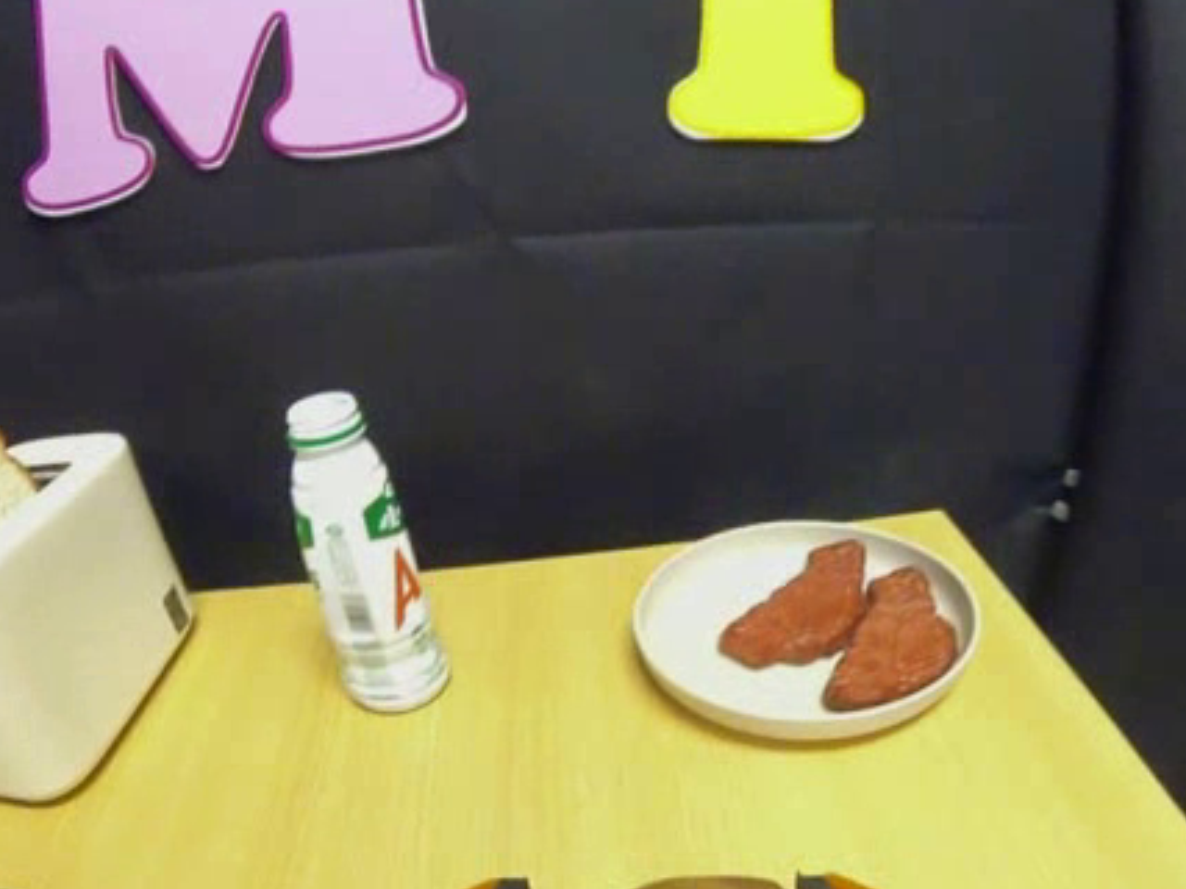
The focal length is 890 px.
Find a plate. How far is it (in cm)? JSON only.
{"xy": [731, 568], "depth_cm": 60.2}
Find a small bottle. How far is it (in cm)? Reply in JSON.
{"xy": [351, 520], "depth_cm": 45.2}
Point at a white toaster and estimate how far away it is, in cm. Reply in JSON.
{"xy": [18, 645], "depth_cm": 39.2}
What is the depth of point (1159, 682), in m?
0.807
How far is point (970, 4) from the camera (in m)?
0.638
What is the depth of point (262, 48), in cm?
55.1
